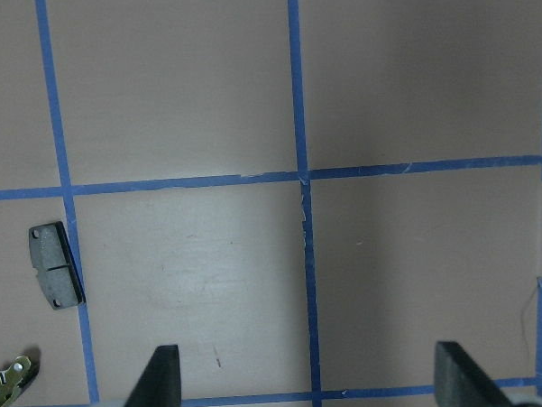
The spot at pixel (x=252, y=385) is at a depth of 452 mm.
The depth of the spot at pixel (x=69, y=226) is 429 mm.
The distance between the lens and the spot at pixel (x=370, y=78) is 406 mm.
From the lens, the spot at pixel (x=213, y=367) is about 450 mm away.
A straight line from the spot at pixel (x=69, y=226) to the spot at pixel (x=79, y=91) would be 136 mm long.
In camera coordinates, the spot at pixel (x=79, y=91) has a depth of 410 mm.
